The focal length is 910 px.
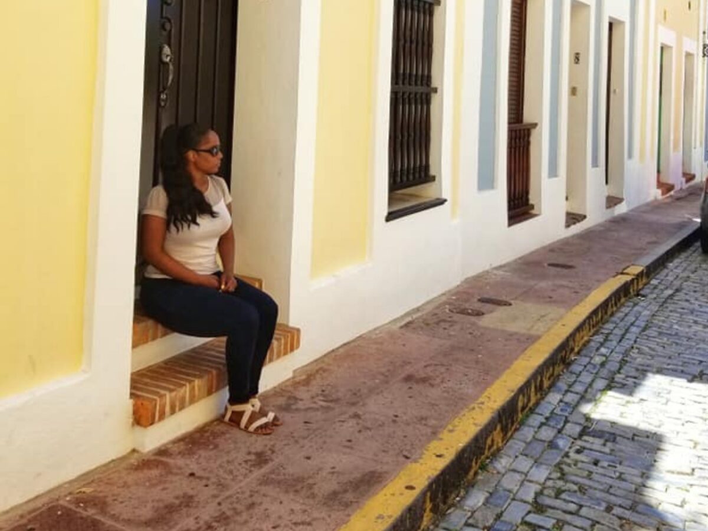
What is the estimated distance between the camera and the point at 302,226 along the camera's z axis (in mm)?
5520

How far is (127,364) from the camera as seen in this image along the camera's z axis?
4094 mm

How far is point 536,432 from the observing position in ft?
17.4

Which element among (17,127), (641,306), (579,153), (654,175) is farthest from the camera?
(654,175)

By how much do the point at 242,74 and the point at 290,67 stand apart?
334 mm

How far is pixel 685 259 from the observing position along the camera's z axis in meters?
12.0

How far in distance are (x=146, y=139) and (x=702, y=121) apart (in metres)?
20.0

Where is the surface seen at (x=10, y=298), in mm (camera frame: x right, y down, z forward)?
(-1337, 130, 3527)

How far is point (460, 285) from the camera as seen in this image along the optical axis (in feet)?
27.2

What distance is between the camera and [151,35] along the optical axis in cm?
493

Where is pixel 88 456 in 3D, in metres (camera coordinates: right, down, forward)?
(-1.15, 0.83, 3.91)

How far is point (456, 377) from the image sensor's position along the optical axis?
561 cm

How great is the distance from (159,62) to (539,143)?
21.7ft

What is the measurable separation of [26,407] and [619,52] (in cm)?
1287

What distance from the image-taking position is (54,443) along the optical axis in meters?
3.71

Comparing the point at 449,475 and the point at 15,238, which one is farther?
the point at 449,475

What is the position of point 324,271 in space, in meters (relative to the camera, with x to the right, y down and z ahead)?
(-0.20, 0.04, 5.95)

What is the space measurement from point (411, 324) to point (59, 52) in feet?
12.4

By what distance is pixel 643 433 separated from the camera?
535 centimetres

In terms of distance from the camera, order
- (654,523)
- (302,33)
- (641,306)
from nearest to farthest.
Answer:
(654,523) < (302,33) < (641,306)

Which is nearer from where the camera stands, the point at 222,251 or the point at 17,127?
the point at 17,127

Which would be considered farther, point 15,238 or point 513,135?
point 513,135

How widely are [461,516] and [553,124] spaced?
7908mm
